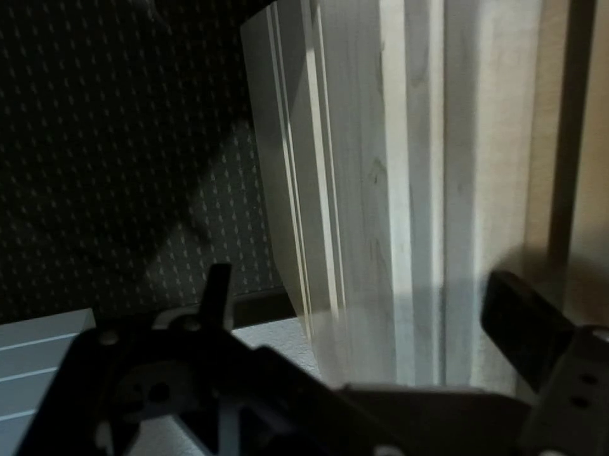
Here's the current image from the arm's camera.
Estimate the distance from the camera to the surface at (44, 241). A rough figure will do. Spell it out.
Thirty-two inches.
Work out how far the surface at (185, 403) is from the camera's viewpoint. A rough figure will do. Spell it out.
Four inches.
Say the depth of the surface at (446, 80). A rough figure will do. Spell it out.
Six inches.
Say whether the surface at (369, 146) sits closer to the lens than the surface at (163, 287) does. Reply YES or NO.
YES.
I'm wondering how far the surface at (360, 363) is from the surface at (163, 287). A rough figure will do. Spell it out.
Twenty-five inches.
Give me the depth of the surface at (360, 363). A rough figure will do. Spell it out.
Fourteen inches.
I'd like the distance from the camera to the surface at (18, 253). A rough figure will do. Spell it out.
Thirty-two inches.
